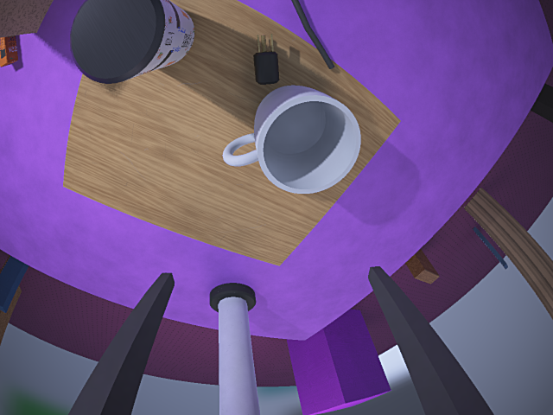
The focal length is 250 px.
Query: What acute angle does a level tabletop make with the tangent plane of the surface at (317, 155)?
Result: 86°.
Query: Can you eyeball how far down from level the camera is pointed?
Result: 52°.
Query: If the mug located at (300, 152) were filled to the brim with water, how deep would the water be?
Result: 0.073 m.
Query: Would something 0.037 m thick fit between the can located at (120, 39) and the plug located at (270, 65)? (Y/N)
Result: Y.
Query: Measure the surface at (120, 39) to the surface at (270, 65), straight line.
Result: 0.140 m.
